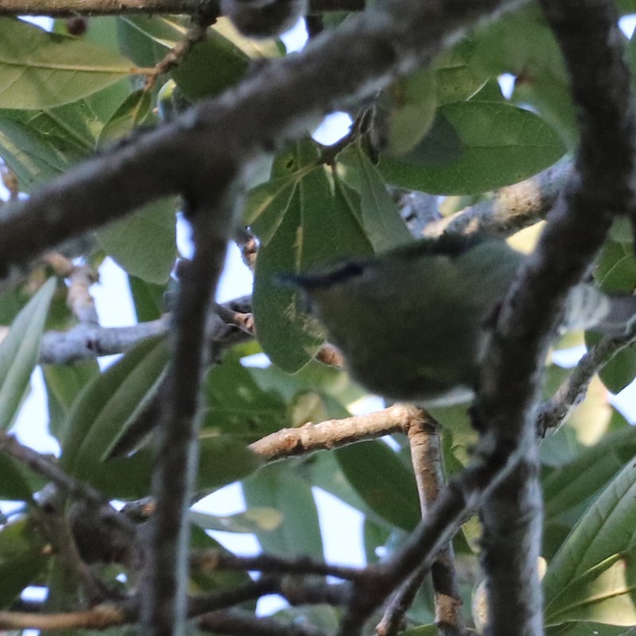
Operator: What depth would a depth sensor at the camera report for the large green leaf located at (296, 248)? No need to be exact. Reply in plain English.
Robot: 47 centimeters or so.
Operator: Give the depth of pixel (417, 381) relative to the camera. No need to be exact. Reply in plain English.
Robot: 35 centimeters, roughly.
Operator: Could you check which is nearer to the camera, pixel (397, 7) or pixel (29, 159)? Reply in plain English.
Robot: Should be pixel (397, 7).
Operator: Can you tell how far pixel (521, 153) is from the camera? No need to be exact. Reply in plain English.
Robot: 48 centimeters.
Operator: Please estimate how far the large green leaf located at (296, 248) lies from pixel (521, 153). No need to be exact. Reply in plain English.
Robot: Roughly 8 centimeters.
